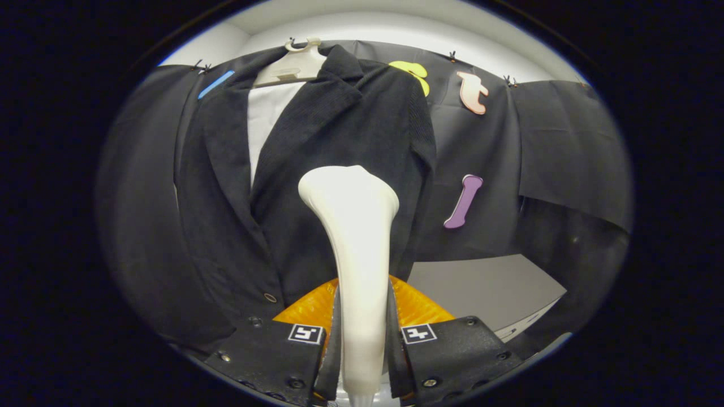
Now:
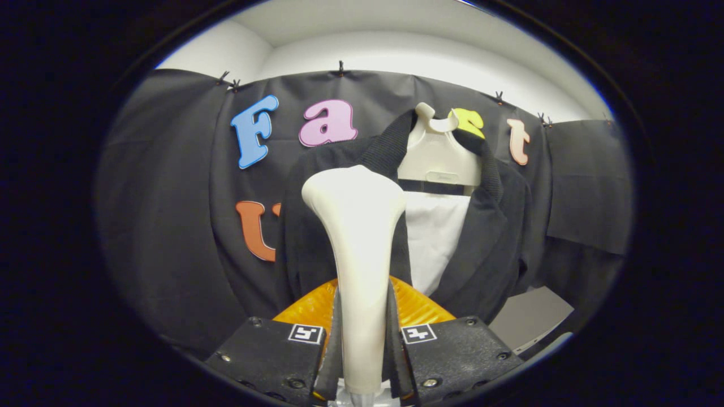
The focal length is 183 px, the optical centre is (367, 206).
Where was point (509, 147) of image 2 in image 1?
[460, 96]
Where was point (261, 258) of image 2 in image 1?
hidden
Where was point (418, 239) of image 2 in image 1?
[250, 122]
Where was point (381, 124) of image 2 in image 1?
hidden
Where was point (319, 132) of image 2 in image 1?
hidden
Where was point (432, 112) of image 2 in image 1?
[289, 44]
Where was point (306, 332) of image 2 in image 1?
on the gripper
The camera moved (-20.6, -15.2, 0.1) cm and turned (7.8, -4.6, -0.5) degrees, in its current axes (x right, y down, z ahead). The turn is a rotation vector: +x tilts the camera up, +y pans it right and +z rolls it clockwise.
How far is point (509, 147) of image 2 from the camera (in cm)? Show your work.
Same point in image 1: (460, 96)
Lens distortion: too large to triangulate
Depth ≈ 60.6 cm
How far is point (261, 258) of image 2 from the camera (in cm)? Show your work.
Same point in image 1: hidden, so can't triangulate
Depth ≈ 64.7 cm
